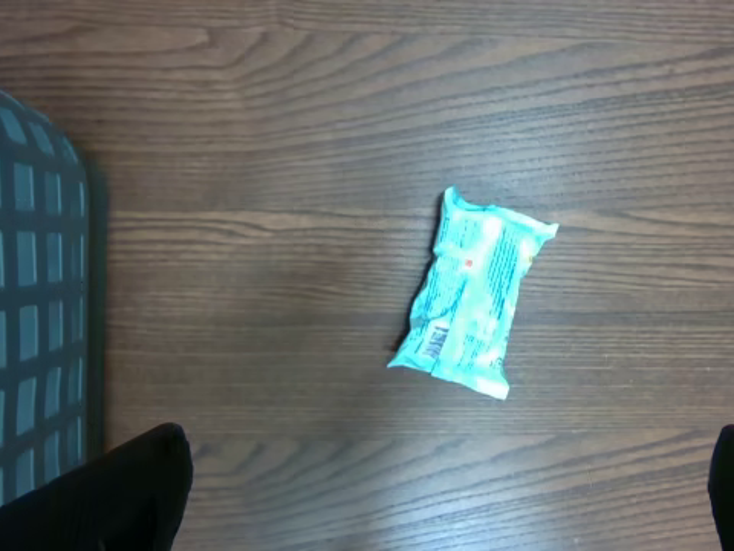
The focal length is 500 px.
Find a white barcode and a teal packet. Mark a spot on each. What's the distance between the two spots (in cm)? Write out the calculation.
White barcode: at (438, 335), depth ~ 33.0 cm
Teal packet: at (490, 242), depth ~ 32.7 cm
Gap in the image plane ~ 7.0 cm
Depth gap = 33.0 - 32.7 = 0.3 cm
Distance = sqrt(gap in the image plane**2 + depth gap**2) = sqrt(7.0**2 + 0.3**2) = 7.0 cm
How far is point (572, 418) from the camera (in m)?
0.37
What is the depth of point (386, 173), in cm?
34.7
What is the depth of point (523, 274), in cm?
32.8
